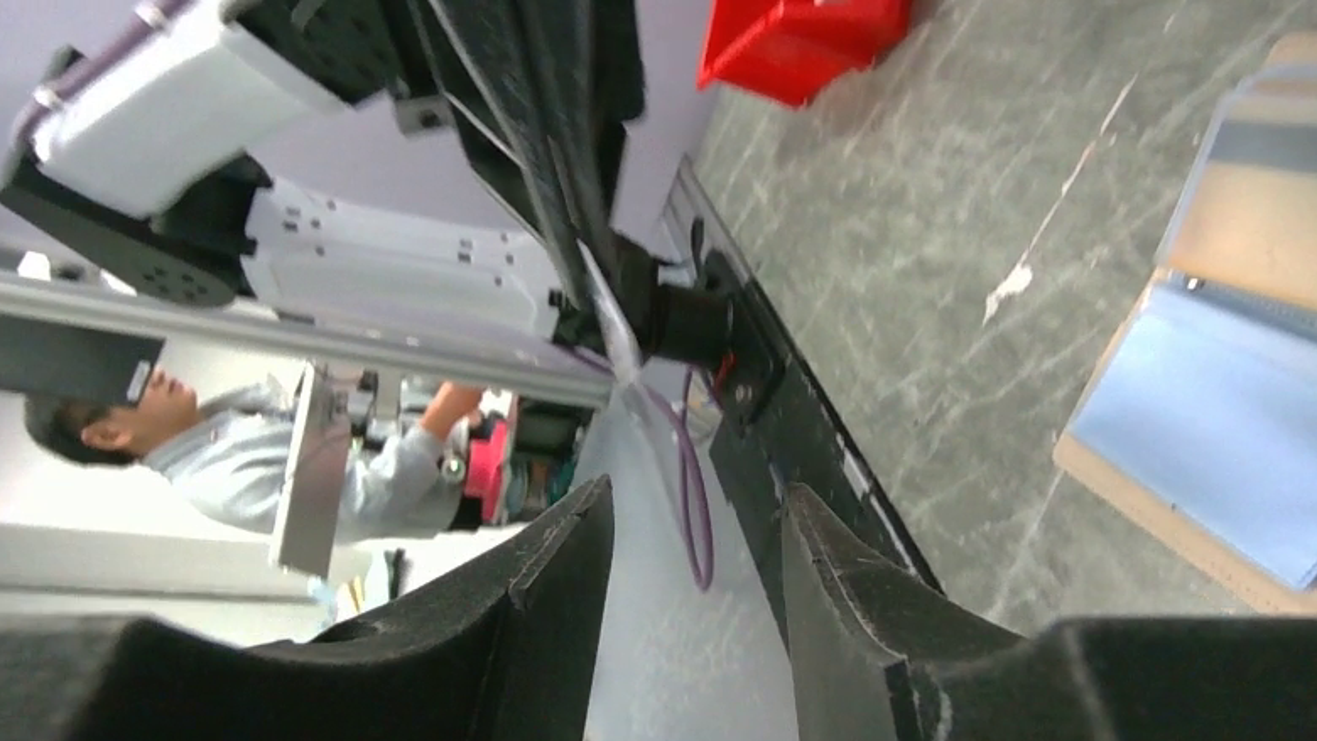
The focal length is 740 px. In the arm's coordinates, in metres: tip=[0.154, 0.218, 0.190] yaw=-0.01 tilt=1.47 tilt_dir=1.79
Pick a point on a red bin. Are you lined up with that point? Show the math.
Red bin: at (780, 43)
Where the gripper would land if lowered vertically: (1243, 575)
Error right in the picture ≈ -0.143 m
Error up in the picture ≈ 0.362 m
Picture right, in the arm's axes = (cos(yaw), sin(yaw)) = (cos(-0.01), sin(-0.01)) = (1.000, -0.010)
Picture up, in the arm's axes = (-sin(yaw), cos(yaw)) = (0.010, 1.000)
Move = error right × picture right + error up × picture up = -0.143 × (1.000, -0.010) + 0.362 × (0.010, 1.000) = (-0.139, 0.363) m
New position = tip + move = (0.154, 0.218) + (-0.139, 0.363) = (0.015, 0.581) m
Distance to move = √((-0.139)² + 0.363²) = 0.389 m
Lined up (within 0.02 m)? 0.389 ≥ 0.02, so no
